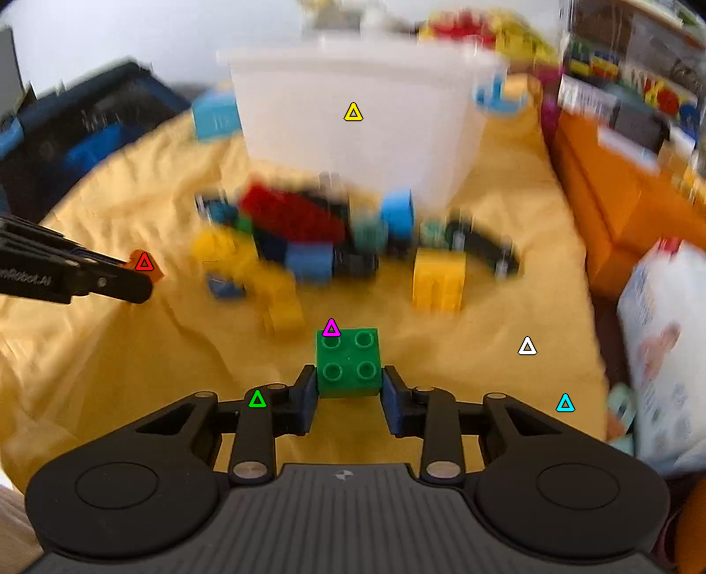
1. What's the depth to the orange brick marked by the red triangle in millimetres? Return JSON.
{"result_mm": 201}
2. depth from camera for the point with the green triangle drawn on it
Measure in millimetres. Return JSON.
{"result_mm": 88}
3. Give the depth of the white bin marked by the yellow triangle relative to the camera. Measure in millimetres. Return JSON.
{"result_mm": 238}
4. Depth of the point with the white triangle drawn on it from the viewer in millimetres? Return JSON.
{"result_mm": 183}
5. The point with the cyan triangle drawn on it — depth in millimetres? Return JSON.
{"result_mm": 153}
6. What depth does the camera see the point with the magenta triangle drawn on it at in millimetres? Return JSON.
{"result_mm": 199}
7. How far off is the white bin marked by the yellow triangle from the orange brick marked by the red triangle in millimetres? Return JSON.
{"result_mm": 199}
